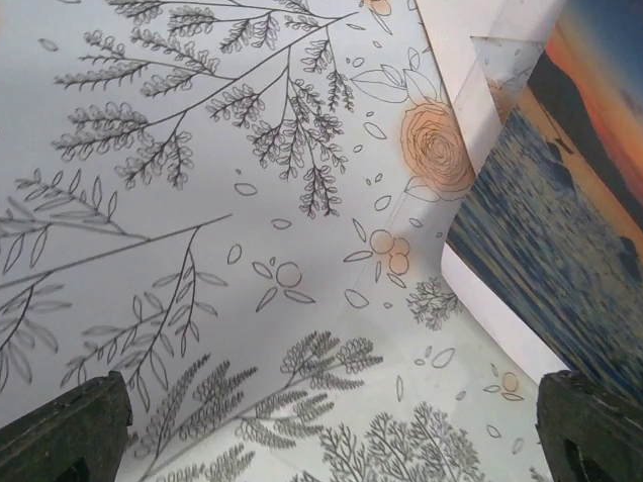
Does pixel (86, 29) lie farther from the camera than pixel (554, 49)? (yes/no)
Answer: no
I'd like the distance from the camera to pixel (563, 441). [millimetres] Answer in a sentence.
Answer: Pixel (563, 441) is at a depth of 83 mm.
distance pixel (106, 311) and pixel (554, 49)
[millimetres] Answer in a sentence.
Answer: The Euclidean distance from pixel (106, 311) to pixel (554, 49) measures 235 mm.
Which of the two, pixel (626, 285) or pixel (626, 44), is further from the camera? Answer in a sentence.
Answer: Of the pair pixel (626, 285) and pixel (626, 44), the one farther out is pixel (626, 44).
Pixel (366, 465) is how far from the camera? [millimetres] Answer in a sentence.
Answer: Measured from the camera, pixel (366, 465) is 131 mm away.
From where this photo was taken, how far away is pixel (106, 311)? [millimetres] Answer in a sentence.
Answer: In camera coordinates, pixel (106, 311) has a depth of 111 mm.
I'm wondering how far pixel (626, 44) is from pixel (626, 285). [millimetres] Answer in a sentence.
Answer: Going straight from pixel (626, 285) to pixel (626, 44) covers 154 mm.
